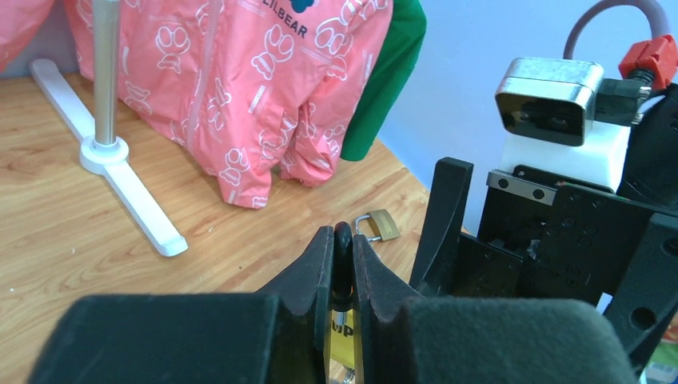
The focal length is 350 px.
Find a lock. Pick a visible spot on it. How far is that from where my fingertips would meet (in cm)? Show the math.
Where the fingertips would meet: at (343, 238), depth ≈ 14.9 cm
Lock: at (380, 219), depth ≈ 69.6 cm
Ahead = object depth - fingertip depth = 69.6 - 14.9 = 54.7 cm
Right of the fingertips ≈ 7.1 cm
Down from the fingertips ≈ 2.9 cm
Total distance = √(ahead² + right² + down²) = √(54.7² + 7.1² + 2.9²) = 55.2 cm
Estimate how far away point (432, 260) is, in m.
0.200
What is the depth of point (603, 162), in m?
0.170
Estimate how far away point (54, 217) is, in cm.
42.1
